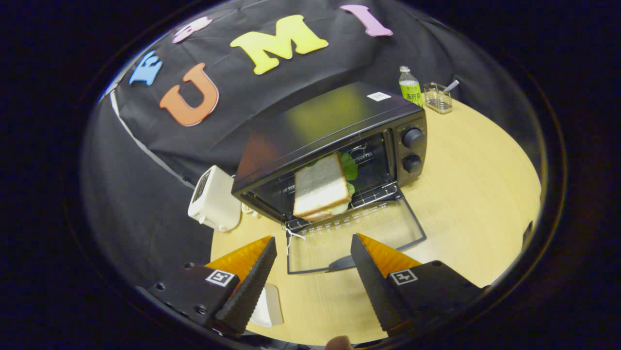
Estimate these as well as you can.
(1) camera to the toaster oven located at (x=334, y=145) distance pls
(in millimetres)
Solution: Depth: 196 millimeters.
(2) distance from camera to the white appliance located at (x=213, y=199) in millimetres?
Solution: Roughly 416 millimeters.
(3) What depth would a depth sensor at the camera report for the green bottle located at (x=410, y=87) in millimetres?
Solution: Estimated at 301 millimeters.
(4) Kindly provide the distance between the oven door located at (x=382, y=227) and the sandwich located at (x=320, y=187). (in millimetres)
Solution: The distance is about 156 millimeters.
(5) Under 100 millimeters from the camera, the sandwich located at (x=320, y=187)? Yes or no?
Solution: No.
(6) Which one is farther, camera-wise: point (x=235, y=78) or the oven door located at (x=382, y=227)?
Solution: Point (x=235, y=78) is further away.
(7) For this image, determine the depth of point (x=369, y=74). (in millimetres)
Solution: About 519 millimeters.
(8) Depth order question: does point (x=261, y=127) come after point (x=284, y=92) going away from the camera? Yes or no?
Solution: No.
